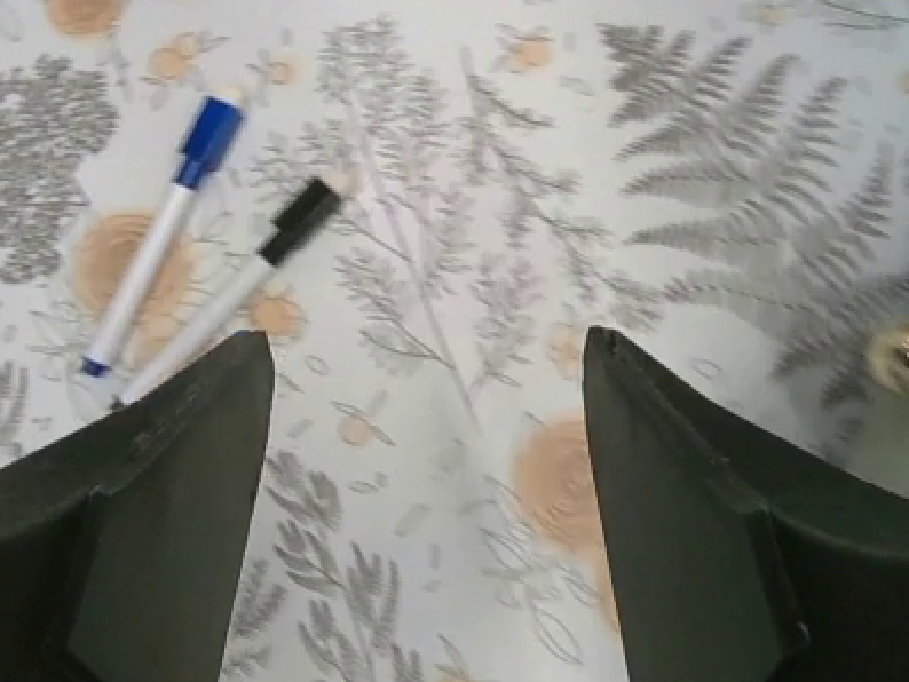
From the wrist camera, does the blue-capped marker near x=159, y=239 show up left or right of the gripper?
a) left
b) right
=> a)
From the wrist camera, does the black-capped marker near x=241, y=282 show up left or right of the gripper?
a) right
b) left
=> b)
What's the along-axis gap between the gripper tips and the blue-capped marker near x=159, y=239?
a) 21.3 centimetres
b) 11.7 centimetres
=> b)
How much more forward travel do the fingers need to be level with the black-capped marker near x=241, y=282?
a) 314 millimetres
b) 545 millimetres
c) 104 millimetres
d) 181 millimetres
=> c)
